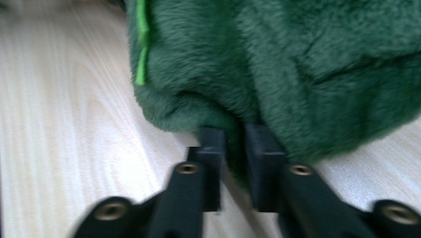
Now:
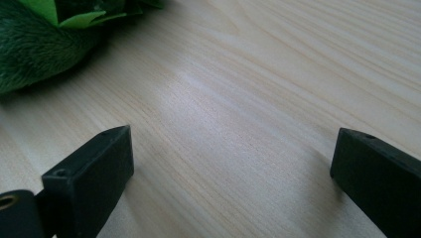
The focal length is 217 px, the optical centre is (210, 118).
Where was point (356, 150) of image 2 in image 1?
on the gripper
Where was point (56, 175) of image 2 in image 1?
on the gripper
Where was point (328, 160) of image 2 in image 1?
out of view
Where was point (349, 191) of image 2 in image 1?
on the gripper
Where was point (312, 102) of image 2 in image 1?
out of view
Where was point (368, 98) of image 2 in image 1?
out of view
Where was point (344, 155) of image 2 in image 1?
on the gripper
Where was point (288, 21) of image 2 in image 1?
out of view
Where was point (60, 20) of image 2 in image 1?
moved
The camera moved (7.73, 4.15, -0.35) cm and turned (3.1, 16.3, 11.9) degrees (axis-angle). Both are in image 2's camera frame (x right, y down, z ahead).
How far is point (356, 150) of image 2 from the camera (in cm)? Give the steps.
In image 1: it moves with the camera, so can't triangulate
Estimated depth ≈ 7.2 cm
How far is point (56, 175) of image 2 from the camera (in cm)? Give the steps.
In image 1: it moves with the camera, so can't triangulate
Estimated depth ≈ 5.1 cm
